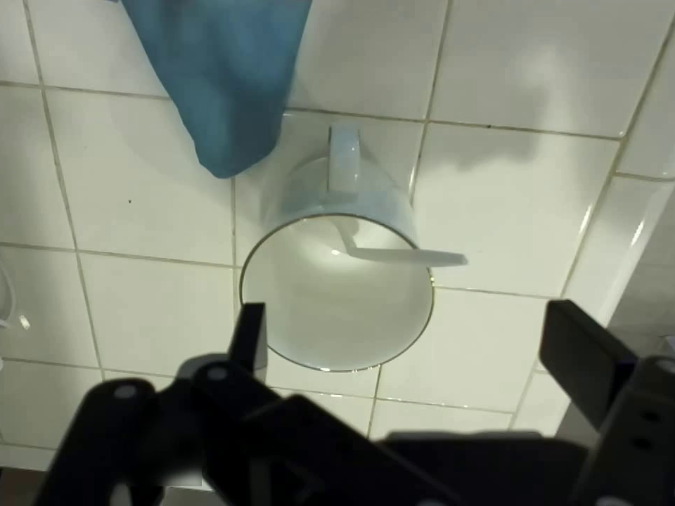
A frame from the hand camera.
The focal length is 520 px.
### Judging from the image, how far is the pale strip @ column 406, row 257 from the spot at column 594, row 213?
16.0 cm

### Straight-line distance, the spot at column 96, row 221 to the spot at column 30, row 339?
13.4 cm

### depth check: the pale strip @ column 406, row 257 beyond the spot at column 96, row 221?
nope

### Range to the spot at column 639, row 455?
8.4 cm

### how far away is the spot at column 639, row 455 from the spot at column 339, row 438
4.8 cm

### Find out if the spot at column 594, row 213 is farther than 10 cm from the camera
yep

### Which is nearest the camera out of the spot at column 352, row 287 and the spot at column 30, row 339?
the spot at column 352, row 287

